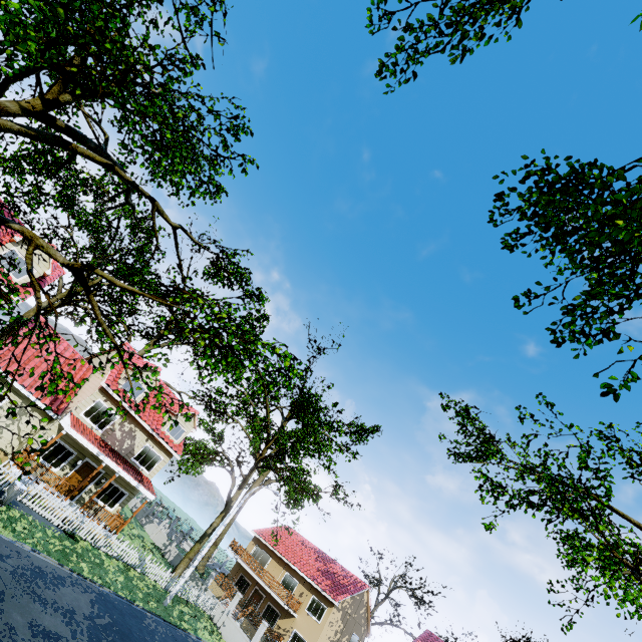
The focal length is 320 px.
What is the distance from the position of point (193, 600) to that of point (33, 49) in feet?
104

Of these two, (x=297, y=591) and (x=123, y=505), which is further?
(x=297, y=591)

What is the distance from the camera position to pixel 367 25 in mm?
11641

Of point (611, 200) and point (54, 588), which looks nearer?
point (611, 200)

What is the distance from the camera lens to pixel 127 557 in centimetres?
2131

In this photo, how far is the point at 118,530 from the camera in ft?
69.7

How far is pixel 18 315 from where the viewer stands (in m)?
7.16

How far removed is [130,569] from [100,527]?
3606 mm

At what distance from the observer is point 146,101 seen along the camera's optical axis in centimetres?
545

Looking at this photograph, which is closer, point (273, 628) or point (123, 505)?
point (123, 505)

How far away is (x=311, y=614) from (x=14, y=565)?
97.0ft

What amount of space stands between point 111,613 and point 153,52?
20.7 m

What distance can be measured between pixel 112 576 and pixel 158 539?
1817 cm

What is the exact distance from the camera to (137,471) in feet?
75.9

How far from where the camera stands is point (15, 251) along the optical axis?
1797 centimetres

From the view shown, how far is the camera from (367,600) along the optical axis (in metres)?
35.8

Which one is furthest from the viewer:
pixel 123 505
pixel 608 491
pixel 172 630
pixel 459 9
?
pixel 123 505

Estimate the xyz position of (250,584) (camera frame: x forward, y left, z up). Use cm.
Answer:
(3559, 784, -2920)

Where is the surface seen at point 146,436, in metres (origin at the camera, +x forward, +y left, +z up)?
(23.84, 12.93, -8.61)

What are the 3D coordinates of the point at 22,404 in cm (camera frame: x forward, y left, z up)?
(1930, 1794, -504)

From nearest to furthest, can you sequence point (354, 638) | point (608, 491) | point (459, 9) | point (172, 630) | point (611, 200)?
1. point (611, 200)
2. point (459, 9)
3. point (608, 491)
4. point (172, 630)
5. point (354, 638)

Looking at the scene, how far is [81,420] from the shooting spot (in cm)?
2078

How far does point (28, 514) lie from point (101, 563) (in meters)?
4.84
